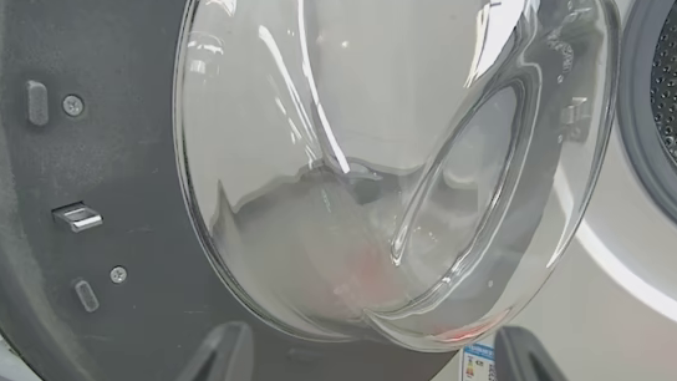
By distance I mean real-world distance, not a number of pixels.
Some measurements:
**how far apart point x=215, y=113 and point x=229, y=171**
2.5 cm

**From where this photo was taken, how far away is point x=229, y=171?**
27.3 cm

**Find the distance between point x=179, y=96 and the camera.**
25.9 cm

